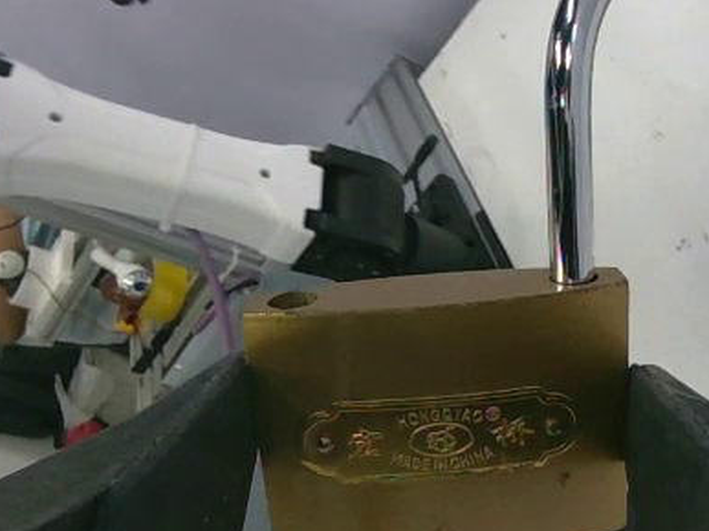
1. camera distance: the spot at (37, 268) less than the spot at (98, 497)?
nope
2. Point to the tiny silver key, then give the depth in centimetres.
not in frame
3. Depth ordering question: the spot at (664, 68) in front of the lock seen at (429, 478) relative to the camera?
nope
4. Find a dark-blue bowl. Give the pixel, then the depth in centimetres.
not in frame
